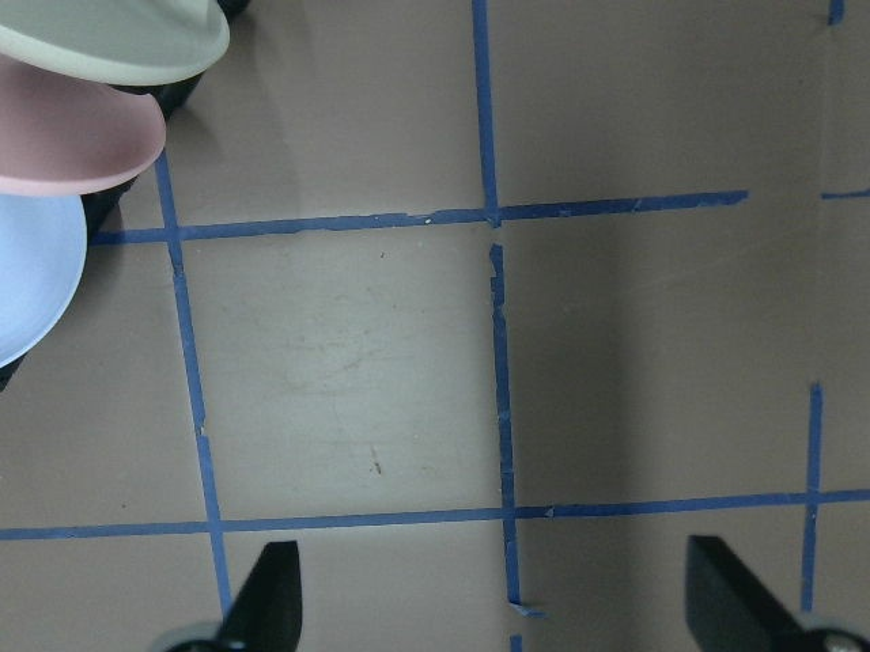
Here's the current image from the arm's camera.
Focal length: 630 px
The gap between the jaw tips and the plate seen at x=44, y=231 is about 433 millimetres.
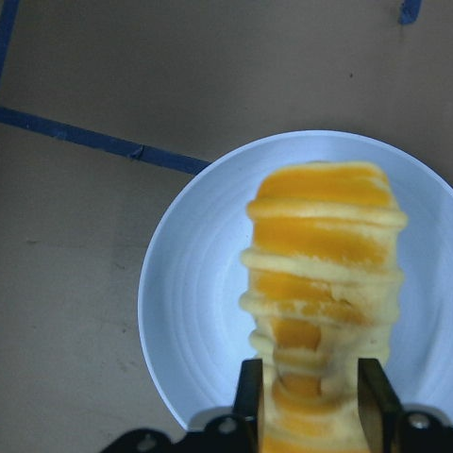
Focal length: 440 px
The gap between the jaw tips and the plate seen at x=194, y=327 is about 121 millimetres.
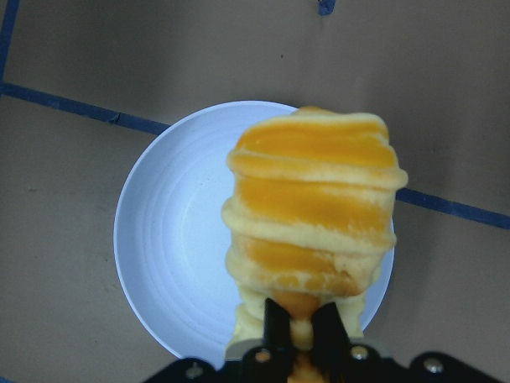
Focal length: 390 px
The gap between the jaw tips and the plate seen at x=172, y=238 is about 167 millimetres.
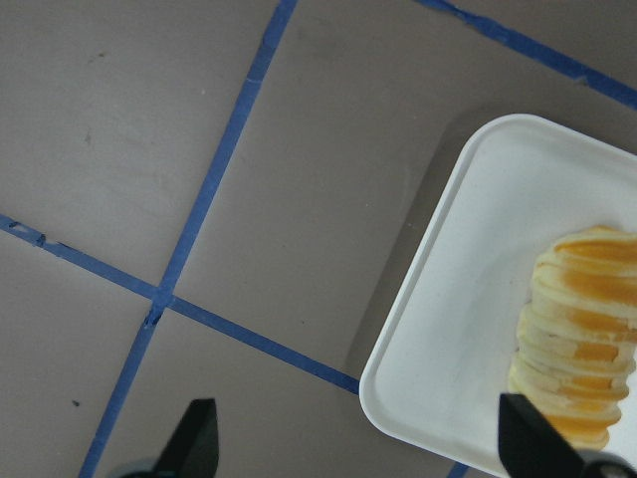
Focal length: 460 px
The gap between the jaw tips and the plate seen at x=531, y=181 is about 191 millimetres.
